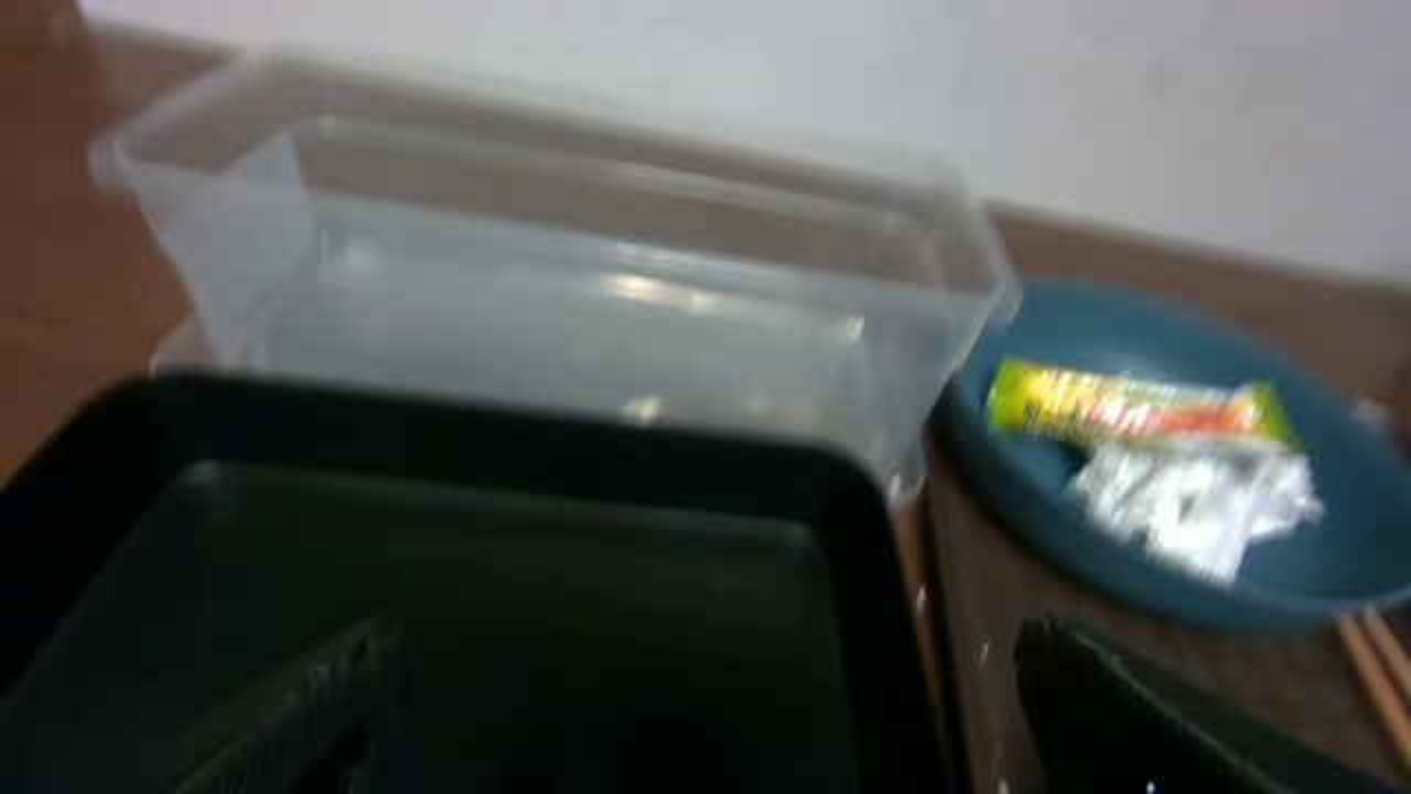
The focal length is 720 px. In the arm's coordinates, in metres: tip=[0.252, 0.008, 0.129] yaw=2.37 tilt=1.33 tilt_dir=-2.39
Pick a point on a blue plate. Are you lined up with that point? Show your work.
Blue plate: pixel (1326, 572)
Spot straight below the gripper: below the image
Gap right in the image ~ 0.274 m
Gap up in the image ~ 0.126 m
Image right, in the arm's axes = (cos(yaw), sin(yaw)) = (cos(2.37), sin(2.37)) = (-0.717, 0.697)
Image up, in the arm's axes = (-sin(yaw), cos(yaw)) = (-0.697, -0.717)
Move = gap right * image right + gap up * image up = 0.274 * (-0.717, 0.697) + 0.126 * (-0.697, -0.717) = (-0.284, 0.101) m
Goal = tip + move = (0.252, 0.008) + (-0.284, 0.101) = (-0.032, 0.109) m
Distance to move = sqrt((-0.284)**2 + 0.101**2) = 0.301 m
Lined up (within 0.02 m)? 0.301 >= 0.02, so no
